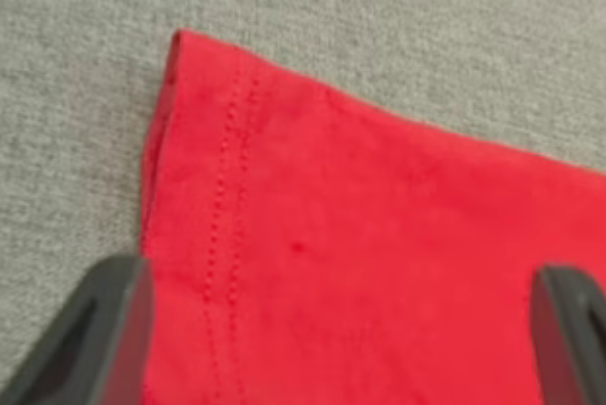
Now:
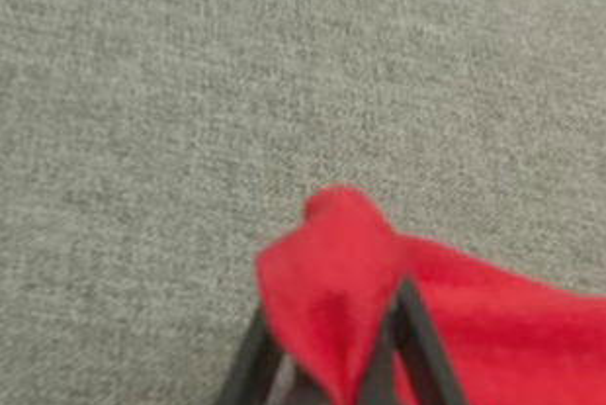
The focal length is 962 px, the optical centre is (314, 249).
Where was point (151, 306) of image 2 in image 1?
[59, 157]
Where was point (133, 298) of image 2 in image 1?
[47, 150]
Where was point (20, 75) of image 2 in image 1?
out of view
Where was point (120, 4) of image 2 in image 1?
out of view
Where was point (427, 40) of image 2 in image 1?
out of view
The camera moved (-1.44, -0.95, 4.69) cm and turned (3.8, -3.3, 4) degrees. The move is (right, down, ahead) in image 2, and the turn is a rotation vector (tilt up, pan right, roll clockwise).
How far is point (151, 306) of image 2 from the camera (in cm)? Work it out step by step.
Match in image 1: (59, 157)
Lens distortion: small
Corrected for the turn = (59, 157) rotated by (-3.8, 3.3, -4) degrees = (115, 238)
Disparity in y = 238 − 306 = -68 px
Pixels from centre = 238 − 249 = -11 px
Depth = (focal length × move down − pixels from centre × move ahead) ÷ disparity = (962 × (-0.95) − (-11) × 4.69) ÷ (-68) = (-913.9 − (-51.59)) ÷ (-68) = -862.31 ÷ (-68) = 12.7 cm
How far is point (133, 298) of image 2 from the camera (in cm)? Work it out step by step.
Match in image 1: (47, 150)
Lens distortion: small
Corrected for the turn = (47, 150) rotated by (-3.8, 3.3, -4) degrees = (103, 232)
Disparity in y = 232 − 298 = -66 px
Pixels from centre = 232 − 249 = -17 px
Depth = (focal length × move down − pixels from centre × move ahead) ÷ disparity = (962 × (-0.95) − (-17) × 4.69) ÷ (-66) = (-913.9 − (-79.73)) ÷ (-66) = -834.17 ÷ (-66) = 12.6 cm
